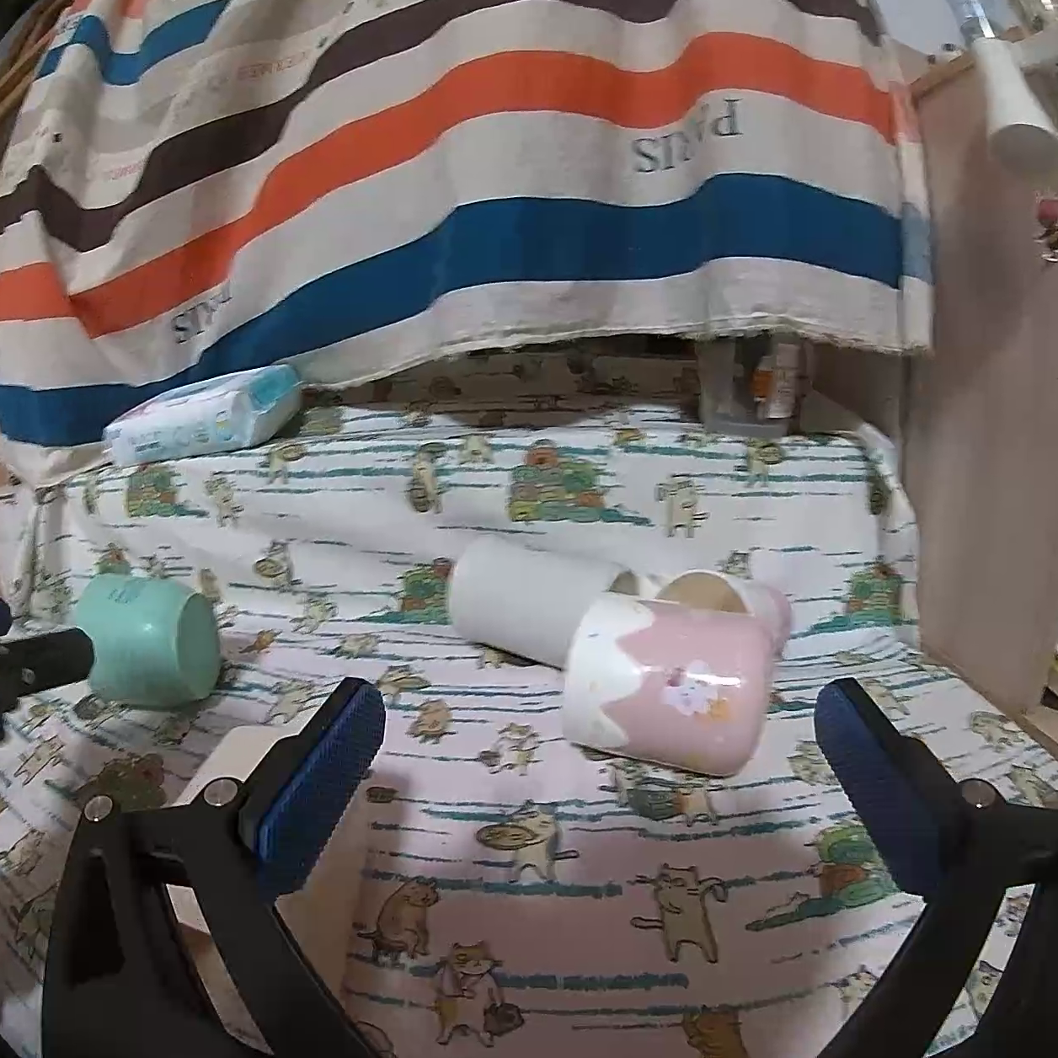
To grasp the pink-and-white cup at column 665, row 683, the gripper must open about 93 mm.
